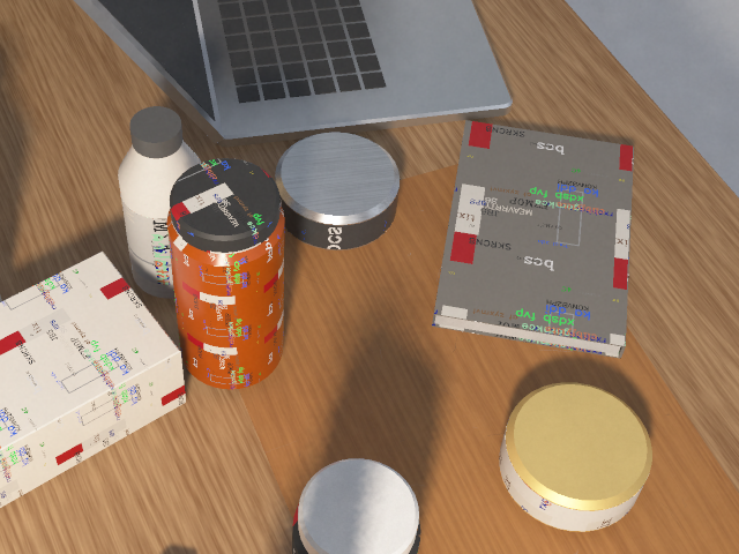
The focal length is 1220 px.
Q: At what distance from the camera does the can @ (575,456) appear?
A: 0.705 metres.
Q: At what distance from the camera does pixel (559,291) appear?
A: 0.805 metres.
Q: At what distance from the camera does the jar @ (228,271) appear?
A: 0.659 metres.
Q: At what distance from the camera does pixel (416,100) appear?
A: 0.909 metres.
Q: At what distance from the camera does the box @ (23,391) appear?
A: 0.682 metres.
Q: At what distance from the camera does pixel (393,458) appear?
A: 0.736 metres.
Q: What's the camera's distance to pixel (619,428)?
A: 0.718 metres.
